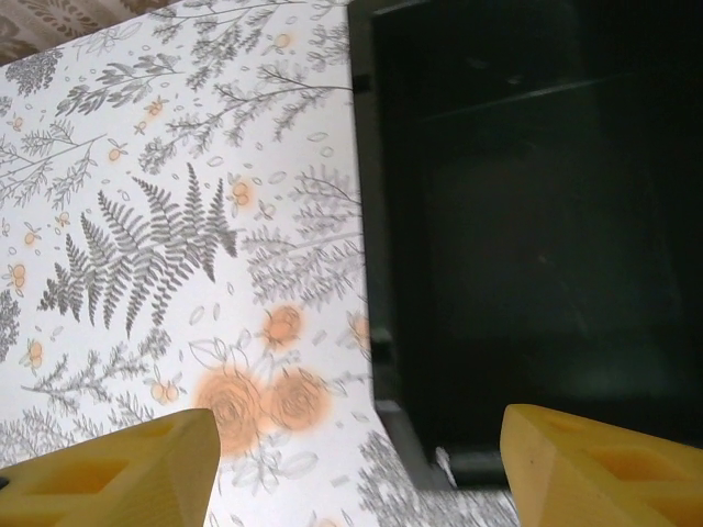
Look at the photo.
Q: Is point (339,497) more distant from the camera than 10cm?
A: yes
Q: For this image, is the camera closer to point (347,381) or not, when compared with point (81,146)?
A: yes
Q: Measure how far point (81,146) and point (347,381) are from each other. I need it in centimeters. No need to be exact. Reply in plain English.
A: Looks like 25cm.
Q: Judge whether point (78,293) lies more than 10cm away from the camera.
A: yes
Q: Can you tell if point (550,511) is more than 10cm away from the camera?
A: no
